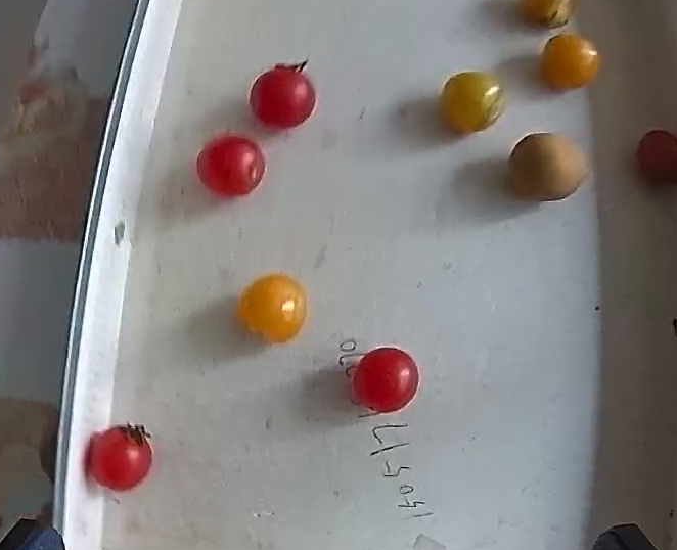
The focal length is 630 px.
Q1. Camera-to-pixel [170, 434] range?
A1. 20.4 cm

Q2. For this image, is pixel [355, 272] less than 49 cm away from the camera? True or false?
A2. true

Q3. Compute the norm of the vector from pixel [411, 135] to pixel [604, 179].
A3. 7.4 cm

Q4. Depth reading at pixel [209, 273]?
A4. 21.7 cm

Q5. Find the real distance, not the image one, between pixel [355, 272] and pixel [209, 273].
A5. 5.1 cm

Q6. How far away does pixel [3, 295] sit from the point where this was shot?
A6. 22.6 cm

